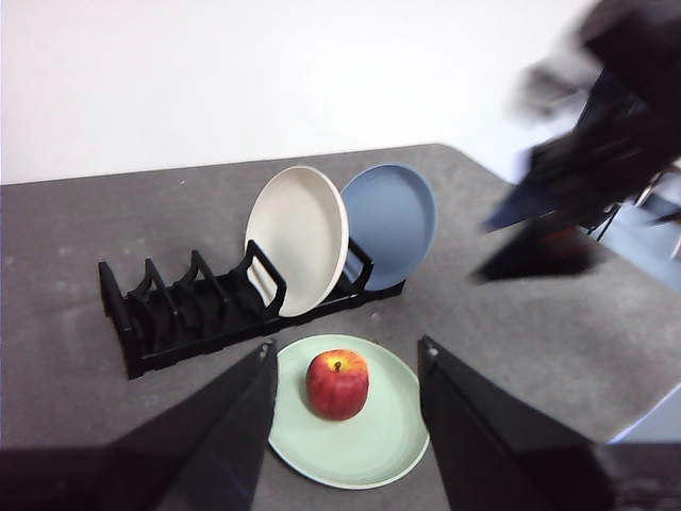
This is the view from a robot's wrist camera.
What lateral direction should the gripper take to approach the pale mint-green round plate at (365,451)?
right

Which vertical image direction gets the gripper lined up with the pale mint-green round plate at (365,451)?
down

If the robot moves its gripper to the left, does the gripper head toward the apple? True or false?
true

